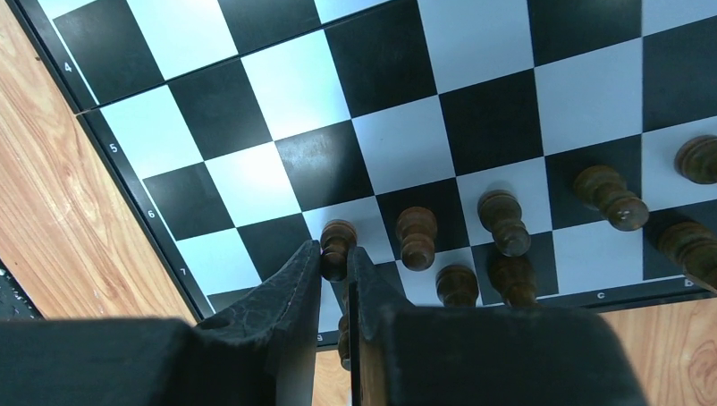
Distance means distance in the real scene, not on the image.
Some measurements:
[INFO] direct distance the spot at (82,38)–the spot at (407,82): 12.0 centimetres
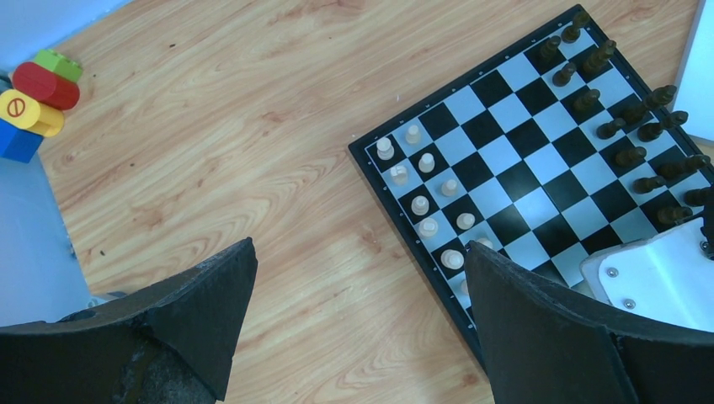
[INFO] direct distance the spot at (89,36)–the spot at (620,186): 64.9 centimetres
